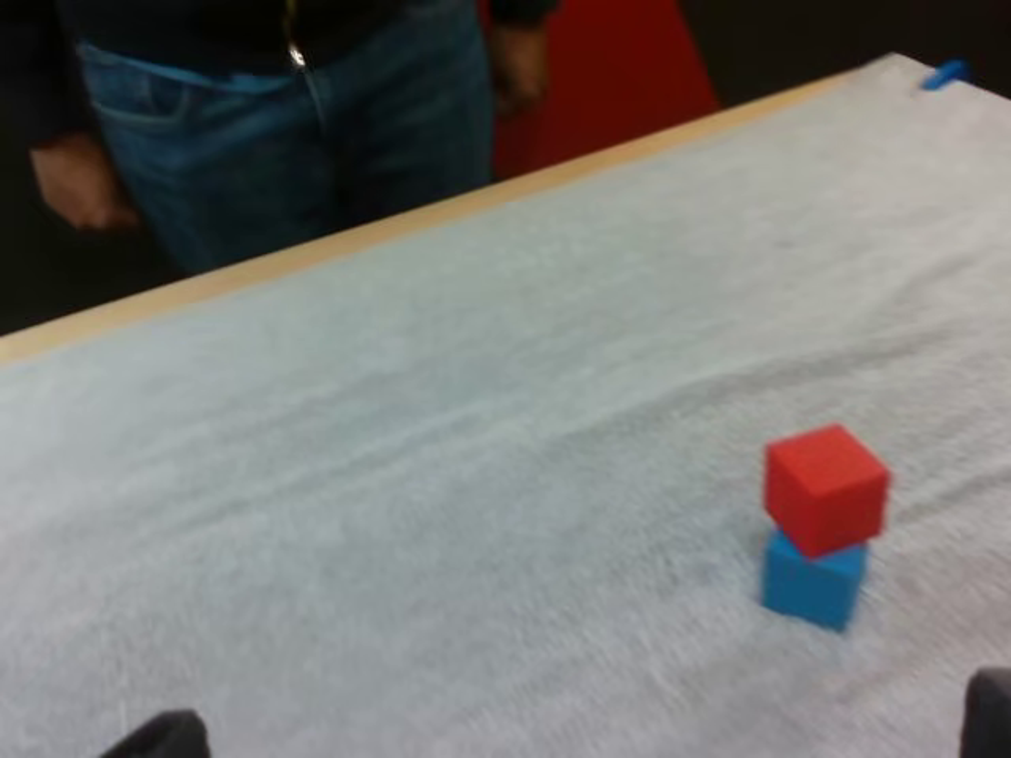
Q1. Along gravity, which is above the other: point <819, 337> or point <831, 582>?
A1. Point <831, 582>

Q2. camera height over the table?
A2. 0.382 m

